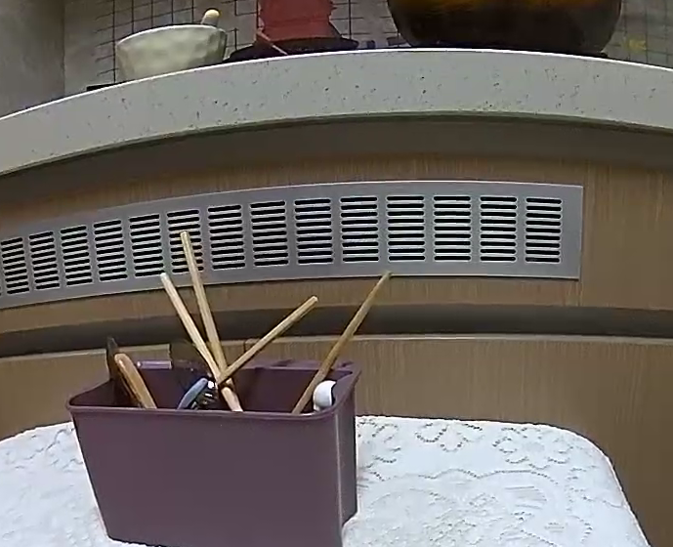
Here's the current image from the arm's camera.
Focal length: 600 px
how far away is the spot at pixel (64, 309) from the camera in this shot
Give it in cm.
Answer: 54.6
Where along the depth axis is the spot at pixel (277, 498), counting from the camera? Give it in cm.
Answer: 33.9
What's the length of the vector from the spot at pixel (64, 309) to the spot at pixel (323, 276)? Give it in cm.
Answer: 25.6
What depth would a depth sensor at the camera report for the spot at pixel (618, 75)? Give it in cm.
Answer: 42.7
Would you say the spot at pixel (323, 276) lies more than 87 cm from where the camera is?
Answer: No.
